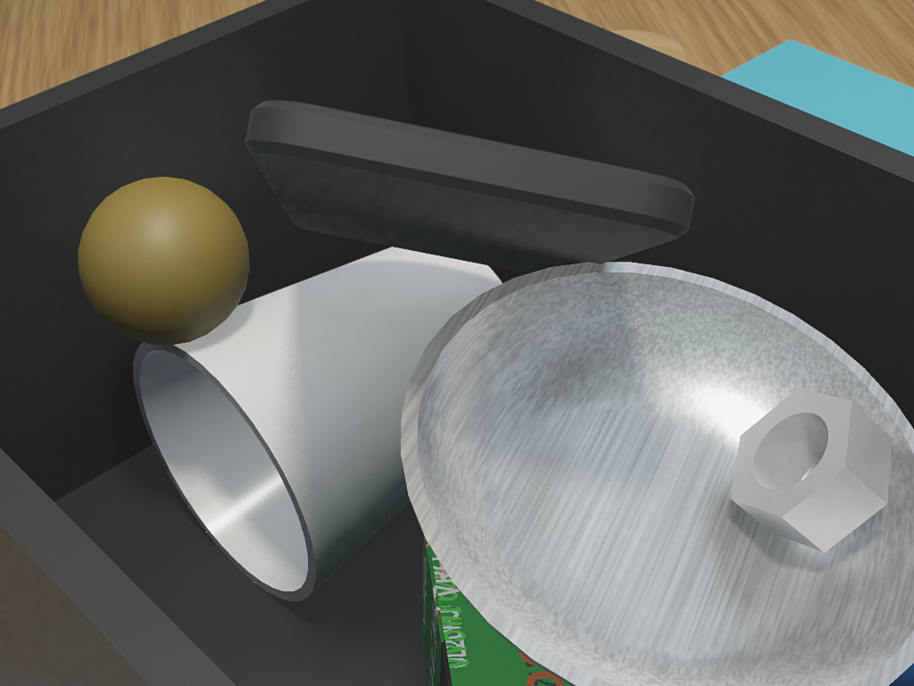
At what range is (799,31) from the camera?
0.610 meters

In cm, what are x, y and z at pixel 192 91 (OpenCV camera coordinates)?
(-7.1, -6.7, 36.2)

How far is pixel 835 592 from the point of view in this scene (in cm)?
25.5

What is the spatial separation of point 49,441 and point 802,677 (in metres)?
0.230

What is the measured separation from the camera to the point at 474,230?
0.261m

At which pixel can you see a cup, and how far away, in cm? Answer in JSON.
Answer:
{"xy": [304, 410], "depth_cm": 32.0}

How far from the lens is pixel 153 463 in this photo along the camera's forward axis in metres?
0.405

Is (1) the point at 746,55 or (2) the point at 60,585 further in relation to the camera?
(1) the point at 746,55

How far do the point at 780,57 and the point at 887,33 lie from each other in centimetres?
14.0

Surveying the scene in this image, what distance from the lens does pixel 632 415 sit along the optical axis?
0.919 ft

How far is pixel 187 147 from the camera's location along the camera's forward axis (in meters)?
0.370

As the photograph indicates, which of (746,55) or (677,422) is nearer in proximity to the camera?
(677,422)

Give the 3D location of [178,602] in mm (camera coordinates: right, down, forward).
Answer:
(-74, 69, 363)

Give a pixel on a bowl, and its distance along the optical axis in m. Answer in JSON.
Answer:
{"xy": [631, 484], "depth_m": 0.268}

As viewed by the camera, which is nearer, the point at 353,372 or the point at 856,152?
the point at 856,152

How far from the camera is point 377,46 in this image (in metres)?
0.401

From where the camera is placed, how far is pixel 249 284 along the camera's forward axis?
16.10 inches

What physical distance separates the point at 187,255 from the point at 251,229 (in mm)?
95

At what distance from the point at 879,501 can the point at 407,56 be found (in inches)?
8.62
